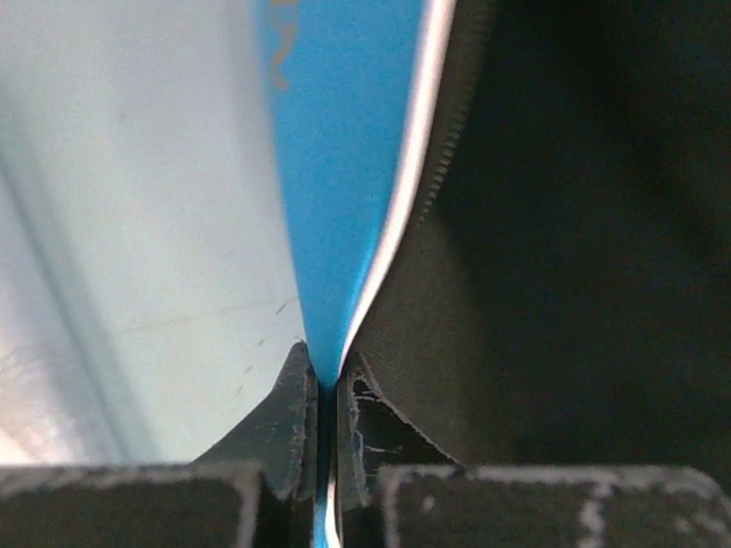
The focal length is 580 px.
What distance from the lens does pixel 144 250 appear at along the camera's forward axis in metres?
0.285

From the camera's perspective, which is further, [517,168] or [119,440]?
[517,168]

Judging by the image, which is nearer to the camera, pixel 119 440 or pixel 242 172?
pixel 119 440

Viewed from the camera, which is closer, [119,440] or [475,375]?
[119,440]

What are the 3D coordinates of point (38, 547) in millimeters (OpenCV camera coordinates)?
(-18, 15, 30)

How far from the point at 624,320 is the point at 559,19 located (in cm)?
15.7

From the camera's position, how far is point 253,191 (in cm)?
29.8

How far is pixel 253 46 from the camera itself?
308 mm

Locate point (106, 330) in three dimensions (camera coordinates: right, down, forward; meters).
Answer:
(-0.127, 0.028, 0.278)

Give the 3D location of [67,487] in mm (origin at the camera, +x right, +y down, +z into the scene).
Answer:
(-17, 12, 33)

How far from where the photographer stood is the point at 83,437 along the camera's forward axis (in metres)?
0.233

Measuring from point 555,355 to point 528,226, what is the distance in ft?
0.228

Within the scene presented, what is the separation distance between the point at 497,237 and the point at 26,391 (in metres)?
0.232

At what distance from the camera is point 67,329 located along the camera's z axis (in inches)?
10.62

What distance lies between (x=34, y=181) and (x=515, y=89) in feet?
0.811

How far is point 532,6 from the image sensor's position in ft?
0.986

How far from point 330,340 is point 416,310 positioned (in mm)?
190

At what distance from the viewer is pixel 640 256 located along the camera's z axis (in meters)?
0.308

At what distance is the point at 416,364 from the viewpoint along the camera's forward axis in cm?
30.0

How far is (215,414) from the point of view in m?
0.282

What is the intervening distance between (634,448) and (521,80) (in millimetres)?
202
